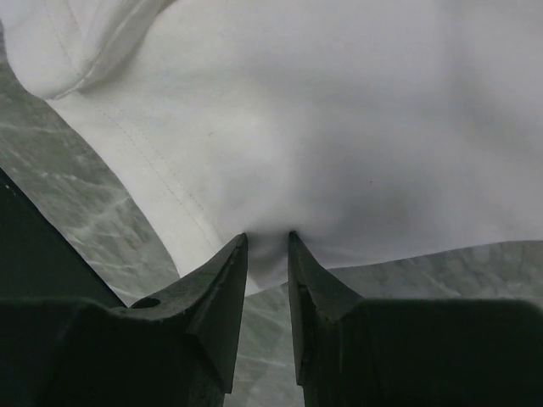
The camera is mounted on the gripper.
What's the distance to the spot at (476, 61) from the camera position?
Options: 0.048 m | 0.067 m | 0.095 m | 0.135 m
0.095 m

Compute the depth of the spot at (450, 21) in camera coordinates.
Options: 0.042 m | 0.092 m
0.092 m

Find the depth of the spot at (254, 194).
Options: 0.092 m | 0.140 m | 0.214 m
0.140 m

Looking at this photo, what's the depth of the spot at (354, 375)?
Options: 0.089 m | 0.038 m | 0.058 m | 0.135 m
0.038 m

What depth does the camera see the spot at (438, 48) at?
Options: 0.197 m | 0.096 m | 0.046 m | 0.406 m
0.096 m

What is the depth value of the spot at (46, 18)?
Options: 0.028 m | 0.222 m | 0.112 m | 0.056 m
0.112 m

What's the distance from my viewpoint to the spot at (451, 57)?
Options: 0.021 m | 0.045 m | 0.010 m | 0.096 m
0.096 m

